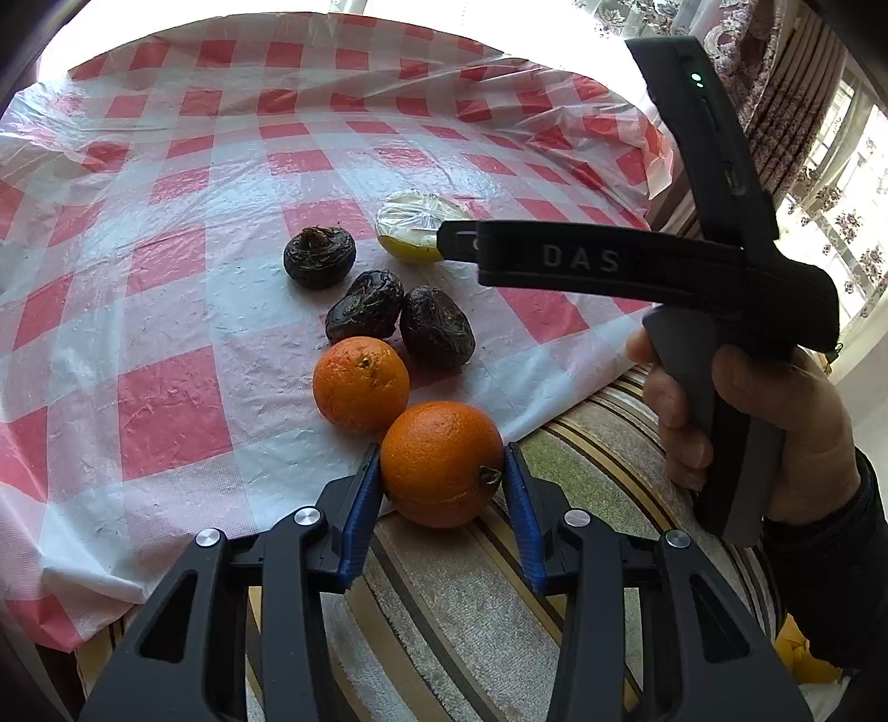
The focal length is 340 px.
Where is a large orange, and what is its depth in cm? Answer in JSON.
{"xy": [442, 450], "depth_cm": 10.4}
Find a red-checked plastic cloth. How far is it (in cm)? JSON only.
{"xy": [161, 347], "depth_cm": 12.5}
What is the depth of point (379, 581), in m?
0.098
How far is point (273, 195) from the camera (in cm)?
21.2
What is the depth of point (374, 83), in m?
0.398
